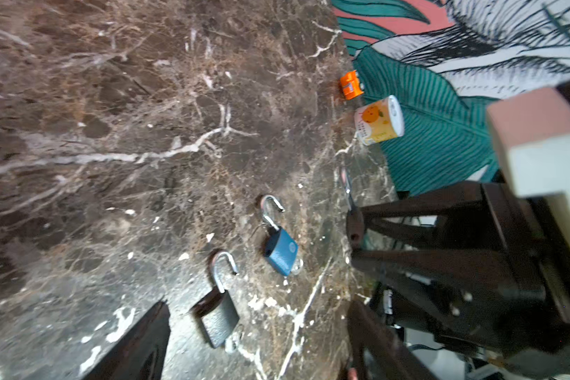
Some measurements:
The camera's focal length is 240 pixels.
Operator: Told to pick the object farther left in the photo, which should the robot choose: the orange toy car or the padlock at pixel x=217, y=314?
Robot: The padlock.
Operator: If two balls were rolled at equal speed straight from the camera, one to the orange toy car and one to the padlock, which object would be hit first, the orange toy car or the padlock?
Robot: The padlock.
Operator: From the camera's view, to catch the orange toy car before it topples sideways into the padlock, put the support on its left or right side?
Robot: Left.
Operator: If someone wrongly assumed the orange toy car and the padlock were equally far from the camera, would they underestimate or overestimate how big the orange toy car is compared with the padlock?
Robot: Underestimate.
Operator: Suppose the image is rotated 180 degrees. Which of the orange toy car or the padlock would end up nearer the bottom edge?
Robot: The orange toy car.
